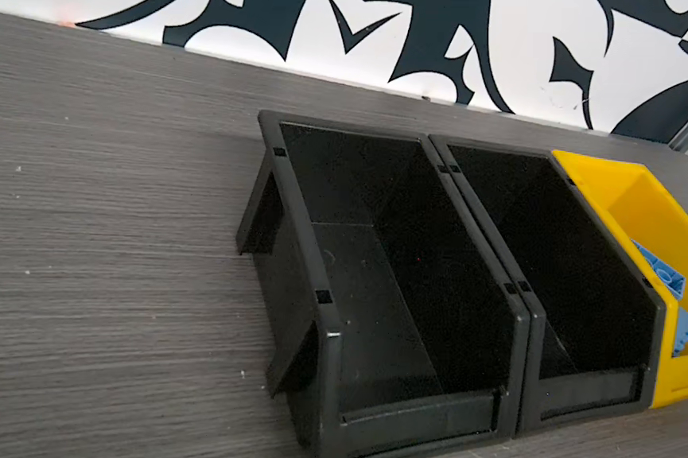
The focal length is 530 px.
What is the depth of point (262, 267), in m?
0.330
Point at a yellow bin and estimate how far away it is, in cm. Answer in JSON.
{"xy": [628, 196], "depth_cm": 47.0}
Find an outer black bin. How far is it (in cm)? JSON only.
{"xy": [400, 322], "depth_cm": 35.1}
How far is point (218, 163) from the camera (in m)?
0.392
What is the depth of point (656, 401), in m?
0.348
